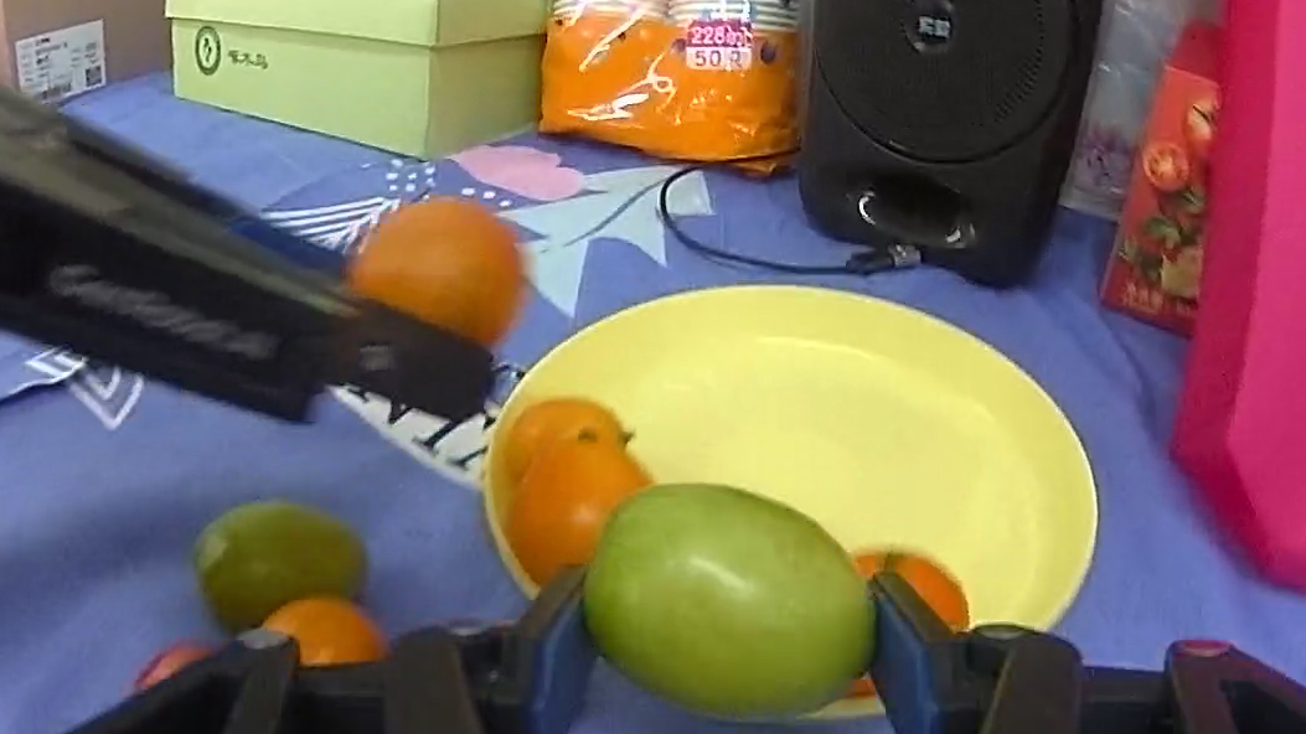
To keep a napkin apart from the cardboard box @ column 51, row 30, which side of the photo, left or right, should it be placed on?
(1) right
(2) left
(1) right
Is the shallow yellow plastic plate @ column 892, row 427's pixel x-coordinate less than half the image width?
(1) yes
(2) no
(2) no
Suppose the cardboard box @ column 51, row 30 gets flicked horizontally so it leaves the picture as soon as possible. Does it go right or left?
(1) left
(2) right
(1) left
